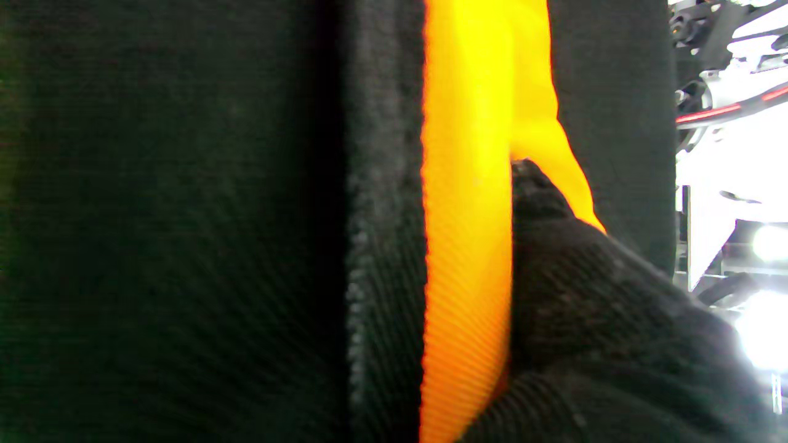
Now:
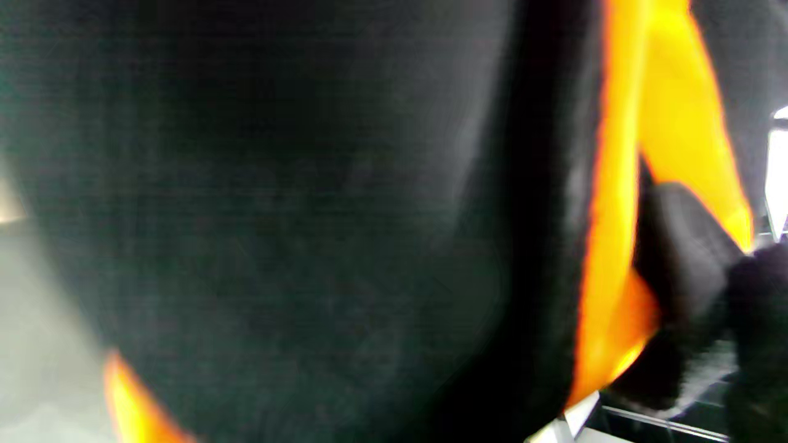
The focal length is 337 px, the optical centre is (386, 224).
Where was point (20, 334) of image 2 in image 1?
out of view
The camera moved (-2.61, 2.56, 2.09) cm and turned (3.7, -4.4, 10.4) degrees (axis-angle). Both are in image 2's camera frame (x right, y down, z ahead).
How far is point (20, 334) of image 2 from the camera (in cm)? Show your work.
Same point in image 1: out of view, so can't triangulate
Depth by eye ≈ 36.7 cm
